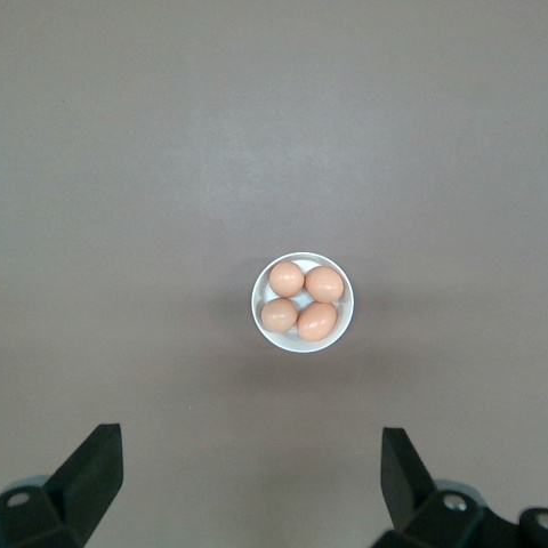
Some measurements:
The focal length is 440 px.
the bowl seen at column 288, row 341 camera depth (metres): 0.537
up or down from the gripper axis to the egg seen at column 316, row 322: down
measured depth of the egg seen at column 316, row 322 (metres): 0.523
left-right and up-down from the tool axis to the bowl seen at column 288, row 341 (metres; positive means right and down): +0.018, +0.064
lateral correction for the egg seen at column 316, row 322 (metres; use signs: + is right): +0.052
